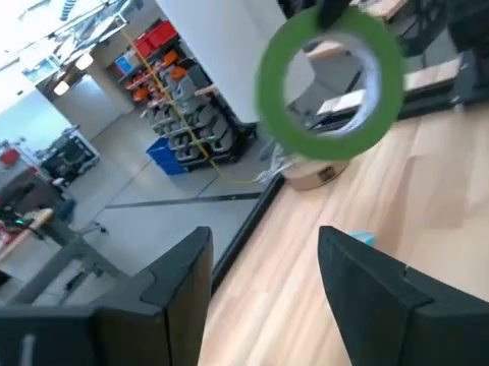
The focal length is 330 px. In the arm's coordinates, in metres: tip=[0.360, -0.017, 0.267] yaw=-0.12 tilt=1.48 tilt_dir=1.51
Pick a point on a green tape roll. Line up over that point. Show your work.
Green tape roll: pixel (342, 143)
Going straight down, the gripper lands: below the image
Error right in the image ≈ 0.053 m
Error up in the image ≈ 0.163 m
Image right, in the arm's axes = (cos(yaw), sin(yaw)) = (cos(-0.12), sin(-0.12)) = (0.993, -0.120)
Image up, in the arm's axes = (-sin(yaw), cos(yaw)) = (0.120, 0.993)
Move = error right × image right + error up × image up = 0.053 × (0.993, -0.120) + 0.163 × (0.120, 0.993) = (0.072, 0.155) m
New position = tip + move = (0.360, -0.017) + (0.072, 0.155) = (0.432, 0.138) m
Distance to move = √(0.072² + 0.155²) = 0.171 m
Lined up before moving (within 0.02 m)? 0.171 ≥ 0.02, so no
